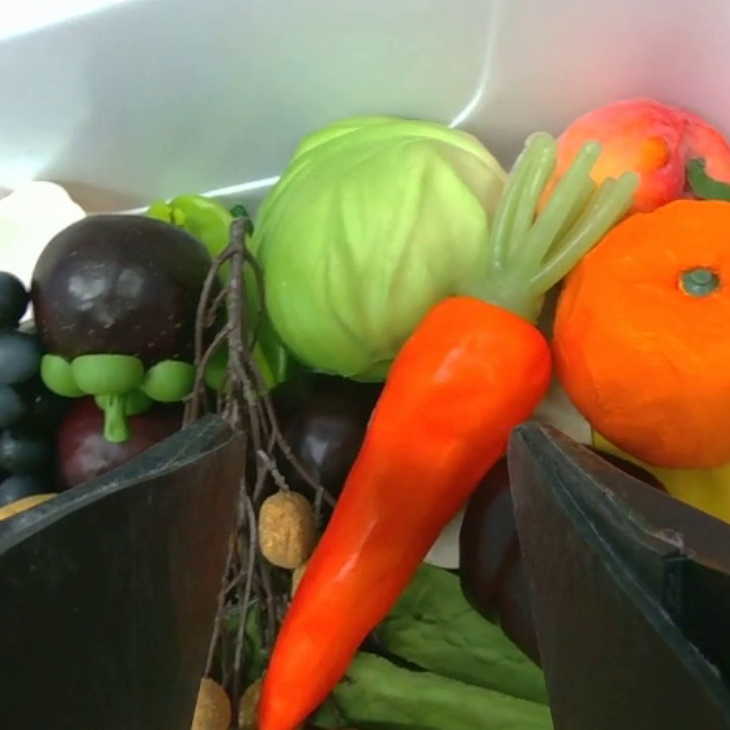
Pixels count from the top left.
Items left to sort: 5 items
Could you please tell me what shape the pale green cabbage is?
The cabbage is roughly round, like a ball.
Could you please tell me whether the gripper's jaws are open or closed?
Open
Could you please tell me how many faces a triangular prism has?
Five faces
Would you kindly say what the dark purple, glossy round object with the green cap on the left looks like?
It looks like a mangosteen.
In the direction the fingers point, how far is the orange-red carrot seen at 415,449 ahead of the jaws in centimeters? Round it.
2
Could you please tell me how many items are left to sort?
5 items
